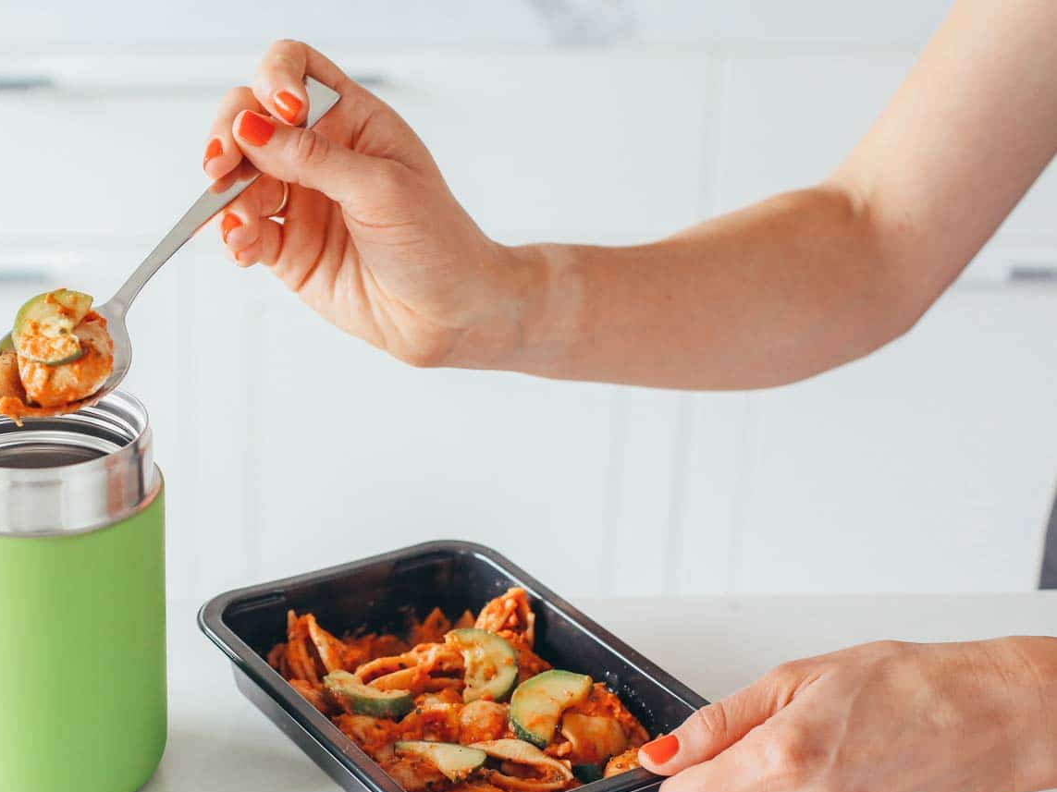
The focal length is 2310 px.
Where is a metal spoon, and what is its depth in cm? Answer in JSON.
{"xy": [164, 252], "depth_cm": 89.0}
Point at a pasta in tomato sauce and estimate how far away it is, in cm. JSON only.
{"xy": [462, 707], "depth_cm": 87.8}
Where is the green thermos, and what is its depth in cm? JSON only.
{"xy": [41, 604], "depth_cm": 81.4}
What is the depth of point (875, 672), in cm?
83.7
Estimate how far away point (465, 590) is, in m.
0.969
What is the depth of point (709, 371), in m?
1.081
